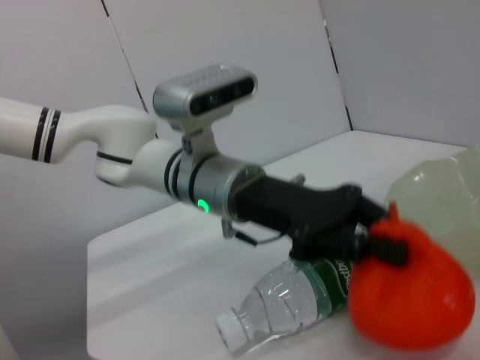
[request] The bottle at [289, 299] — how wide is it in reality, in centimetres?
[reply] Roughly 5.7 cm
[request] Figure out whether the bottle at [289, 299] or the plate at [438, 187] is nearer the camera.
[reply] The bottle
